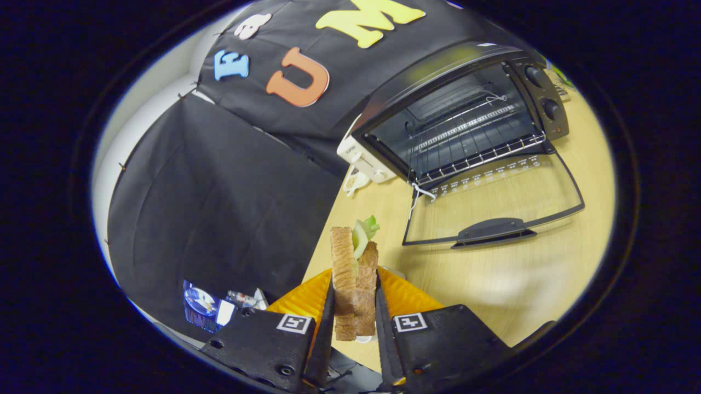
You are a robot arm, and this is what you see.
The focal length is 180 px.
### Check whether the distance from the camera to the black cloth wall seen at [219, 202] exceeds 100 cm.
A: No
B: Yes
A: No

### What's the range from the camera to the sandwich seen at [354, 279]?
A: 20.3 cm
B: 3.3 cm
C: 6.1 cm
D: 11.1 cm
D: 11.1 cm

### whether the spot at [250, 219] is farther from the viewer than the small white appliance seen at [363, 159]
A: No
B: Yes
B: Yes

